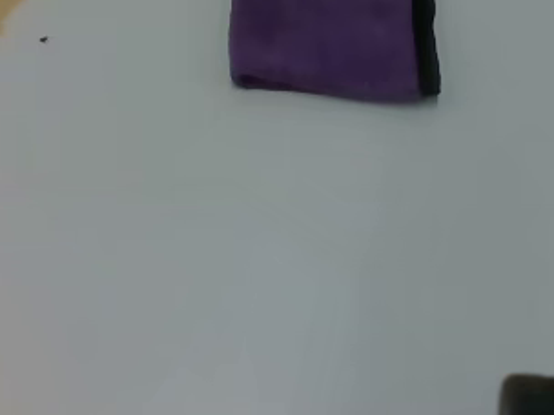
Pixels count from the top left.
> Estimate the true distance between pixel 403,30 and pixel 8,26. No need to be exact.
around 8 inches
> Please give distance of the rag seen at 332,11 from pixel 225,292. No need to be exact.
around 7 inches
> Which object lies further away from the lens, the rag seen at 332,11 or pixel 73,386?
the rag seen at 332,11
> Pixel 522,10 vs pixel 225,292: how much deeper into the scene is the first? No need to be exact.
around 4 inches
